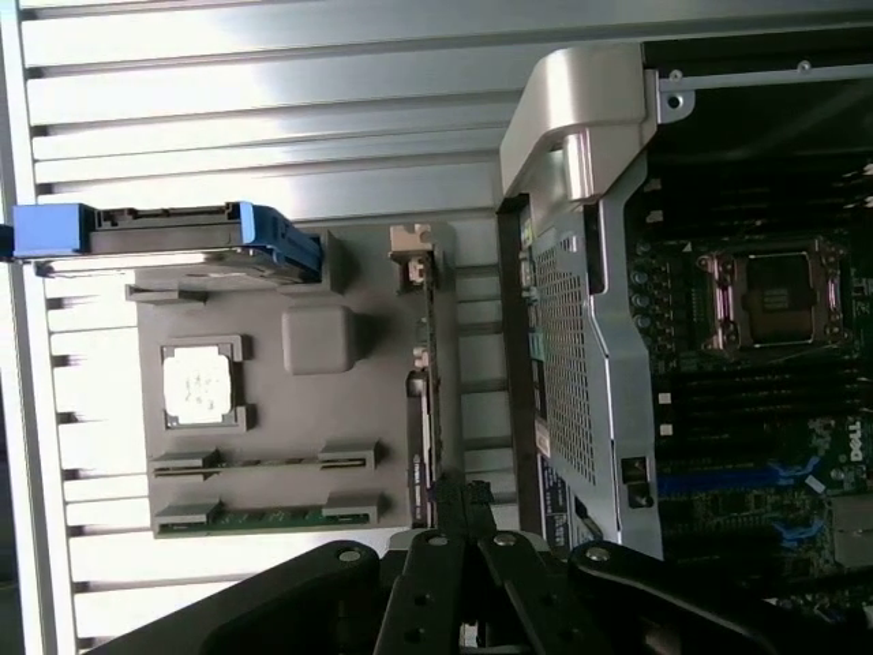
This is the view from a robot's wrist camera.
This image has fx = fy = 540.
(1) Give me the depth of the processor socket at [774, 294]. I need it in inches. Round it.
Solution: About 14 inches
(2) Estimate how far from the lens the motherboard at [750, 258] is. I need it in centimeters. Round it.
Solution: About 35 centimeters
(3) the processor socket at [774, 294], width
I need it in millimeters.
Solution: About 86 millimeters
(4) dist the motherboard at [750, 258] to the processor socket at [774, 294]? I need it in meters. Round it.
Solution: About 0.03 meters
